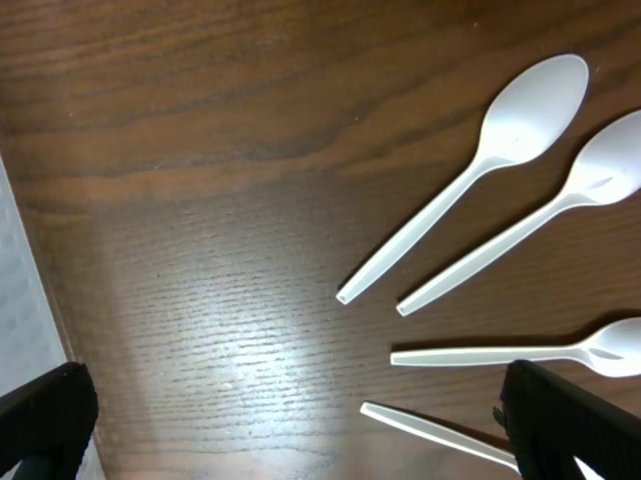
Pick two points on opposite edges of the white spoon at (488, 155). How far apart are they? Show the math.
True span: about 16.8 cm
Opposite edges: (341, 302), (582, 62)
Span in the image = sqrt((582 - 341)^2 + (302 - 62)^2) = 340 px
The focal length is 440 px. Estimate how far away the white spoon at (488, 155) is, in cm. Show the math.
Depth = focal length * true span / span in the image = 440 * 16.8 / 340 = 21.7 cm
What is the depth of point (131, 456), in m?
0.29
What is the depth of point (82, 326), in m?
0.26
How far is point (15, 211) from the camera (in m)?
0.24
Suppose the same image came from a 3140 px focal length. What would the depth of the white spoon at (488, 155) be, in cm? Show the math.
Depth = focal length * true span / span in the image = 3140 * 16.8 / 340 = 155.2 cm
